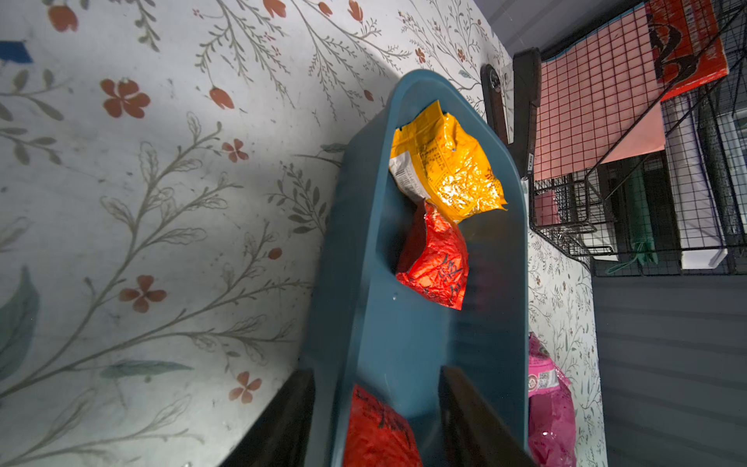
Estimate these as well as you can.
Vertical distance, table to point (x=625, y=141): 11.2 cm
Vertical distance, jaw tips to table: 6.8 cm
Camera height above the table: 14.6 cm
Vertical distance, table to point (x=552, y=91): 3.8 cm
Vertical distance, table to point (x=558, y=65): 4.8 cm
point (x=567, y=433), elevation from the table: 4.1 cm
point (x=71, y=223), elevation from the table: 0.0 cm
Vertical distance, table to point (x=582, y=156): 6.7 cm
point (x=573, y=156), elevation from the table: 5.8 cm
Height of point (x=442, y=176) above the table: 4.3 cm
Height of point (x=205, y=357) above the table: 0.0 cm
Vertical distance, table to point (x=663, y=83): 15.1 cm
